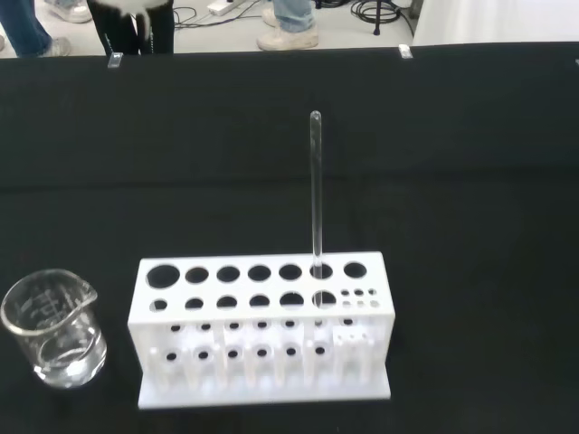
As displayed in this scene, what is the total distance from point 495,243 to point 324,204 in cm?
20.8

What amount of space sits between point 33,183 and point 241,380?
0.401 metres

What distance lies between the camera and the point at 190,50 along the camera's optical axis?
2.498 metres

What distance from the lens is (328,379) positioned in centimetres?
51.8

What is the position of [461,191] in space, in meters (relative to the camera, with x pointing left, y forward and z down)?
(-0.219, 0.715, -0.035)

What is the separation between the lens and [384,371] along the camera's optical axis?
0.522 meters

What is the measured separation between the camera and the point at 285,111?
33.10 inches

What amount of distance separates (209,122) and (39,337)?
44.0 cm

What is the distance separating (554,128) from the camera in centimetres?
81.2

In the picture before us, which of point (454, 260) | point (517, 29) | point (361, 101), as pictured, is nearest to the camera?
point (454, 260)

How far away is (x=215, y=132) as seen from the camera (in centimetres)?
80.3

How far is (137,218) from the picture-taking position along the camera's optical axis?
0.678 meters

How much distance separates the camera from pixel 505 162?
757mm

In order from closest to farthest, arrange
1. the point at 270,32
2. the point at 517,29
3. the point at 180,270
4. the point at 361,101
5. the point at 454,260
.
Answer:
1. the point at 180,270
2. the point at 454,260
3. the point at 361,101
4. the point at 517,29
5. the point at 270,32

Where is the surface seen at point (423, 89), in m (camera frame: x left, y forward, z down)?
(-0.210, 0.886, -0.206)

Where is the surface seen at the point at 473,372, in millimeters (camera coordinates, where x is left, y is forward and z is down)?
(-174, 533, 149)

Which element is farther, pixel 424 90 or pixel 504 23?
pixel 504 23

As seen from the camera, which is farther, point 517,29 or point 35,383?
point 517,29

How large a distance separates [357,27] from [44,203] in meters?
2.234

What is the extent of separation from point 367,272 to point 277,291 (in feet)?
0.280

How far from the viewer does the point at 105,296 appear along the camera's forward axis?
0.595m

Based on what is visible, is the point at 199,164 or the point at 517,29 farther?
the point at 517,29

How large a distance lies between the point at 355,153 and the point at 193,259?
33.8cm
